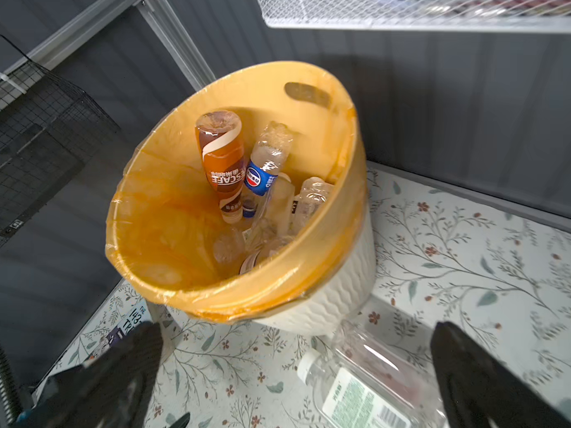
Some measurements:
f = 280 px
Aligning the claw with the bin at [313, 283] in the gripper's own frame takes 1 cm to the right and 9 cm down.
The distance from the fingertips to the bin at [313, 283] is 15 cm.
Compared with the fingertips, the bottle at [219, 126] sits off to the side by 10 cm to the left.
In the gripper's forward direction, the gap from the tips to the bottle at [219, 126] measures 28 cm.
